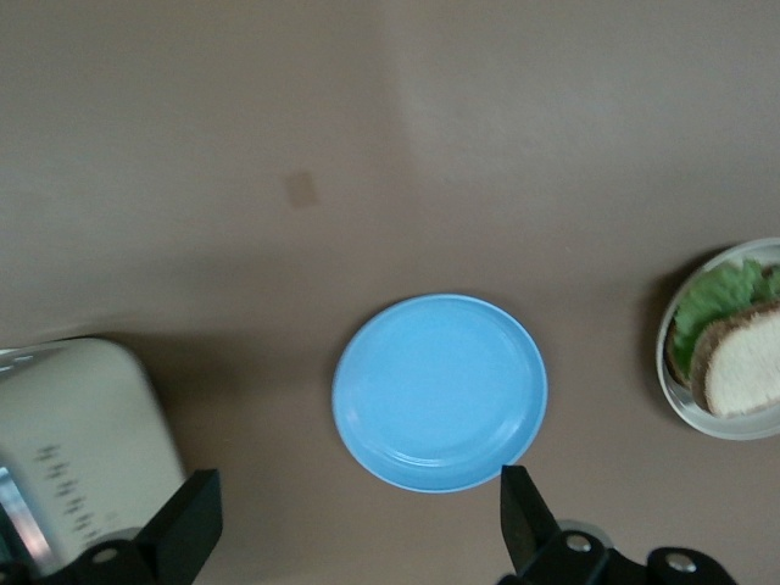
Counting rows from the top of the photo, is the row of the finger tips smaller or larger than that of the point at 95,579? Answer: smaller
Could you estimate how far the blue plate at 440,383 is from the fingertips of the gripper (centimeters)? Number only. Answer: 29.2
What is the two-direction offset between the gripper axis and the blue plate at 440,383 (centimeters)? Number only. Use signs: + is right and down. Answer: [5.4, 4.4]
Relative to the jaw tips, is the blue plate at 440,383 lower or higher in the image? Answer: higher
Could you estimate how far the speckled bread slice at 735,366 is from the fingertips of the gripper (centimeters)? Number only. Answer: 39.0
